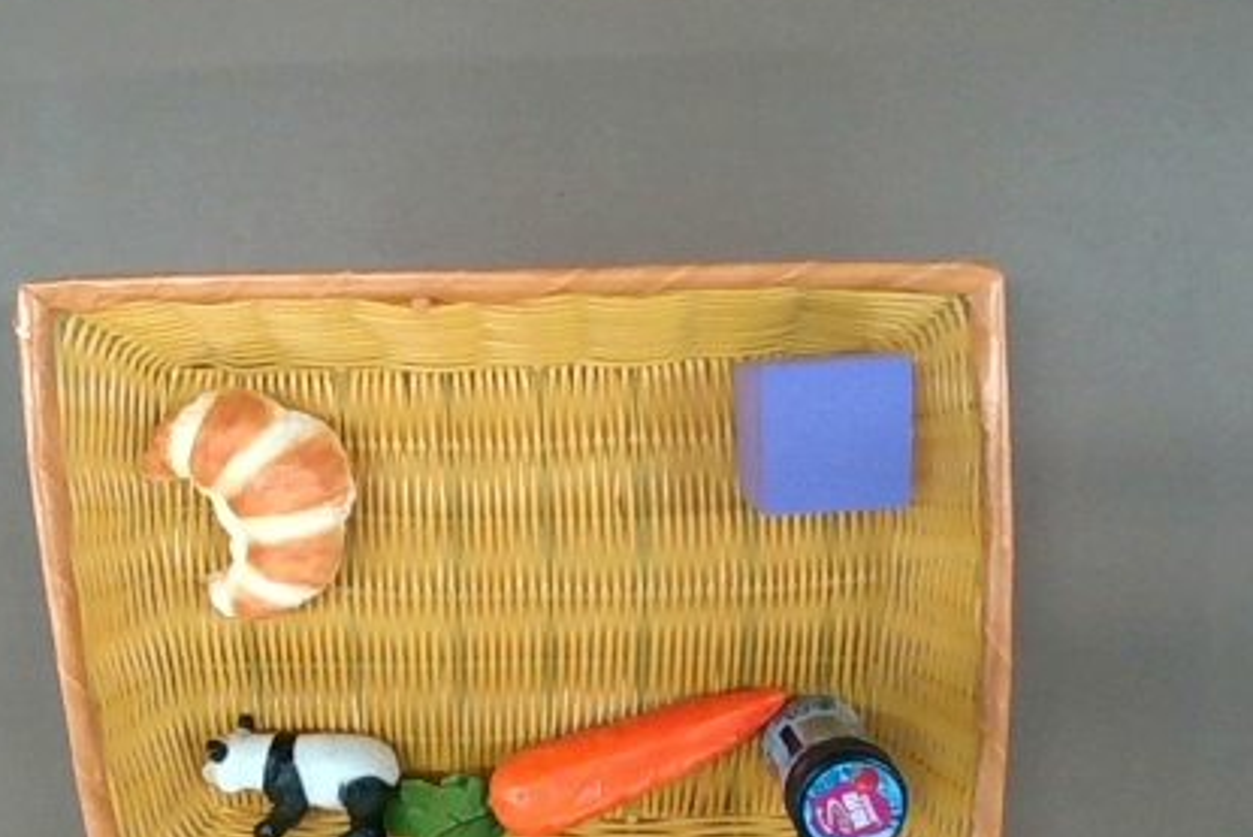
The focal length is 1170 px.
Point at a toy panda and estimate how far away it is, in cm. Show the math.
Pixel: (309, 772)
Edge pixels: (202, 771), (387, 802)
Apparent span = sqrt((387 - 202)^2 + (802 - 771)^2) = 188 px
True span ≈ 8.7 cm
Depth = focal length * true span / apparent span = 1170 * 8.7 / 188 = 54.1 cm
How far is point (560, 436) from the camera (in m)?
0.532
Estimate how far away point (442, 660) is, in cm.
55.1
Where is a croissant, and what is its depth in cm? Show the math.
Pixel: (270, 463)
Edge pixels: (209, 394), (312, 592)
Apparent span = sqrt((312 - 209)^2 + (592 - 394)^2) = 223 px
True span ≈ 9.5 cm
Depth = focal length * true span / apparent span = 1170 * 9.5 / 223 = 49.8 cm
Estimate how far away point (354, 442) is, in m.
0.532
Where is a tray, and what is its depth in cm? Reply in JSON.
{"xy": [563, 566], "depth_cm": 54.3}
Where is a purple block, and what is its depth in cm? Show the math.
Pixel: (825, 424)
Edge pixels: (824, 358), (824, 512)
Apparent span = 512 - 358 = 154 px
True span ≈ 6.1 cm
Depth = focal length * true span / apparent span = 1170 * 6.1 / 154 = 46.3 cm
